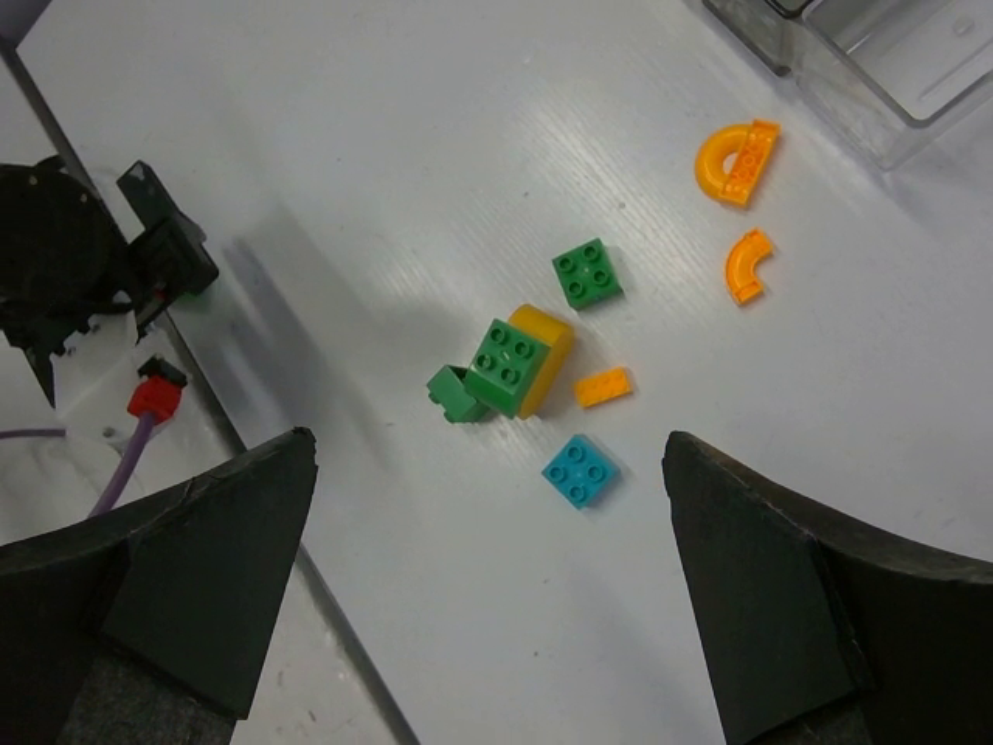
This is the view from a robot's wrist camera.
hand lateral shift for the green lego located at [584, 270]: Right 1.9 in
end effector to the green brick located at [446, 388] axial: 5.8 in
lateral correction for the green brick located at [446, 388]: Left
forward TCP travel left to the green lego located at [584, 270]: 7.7 in
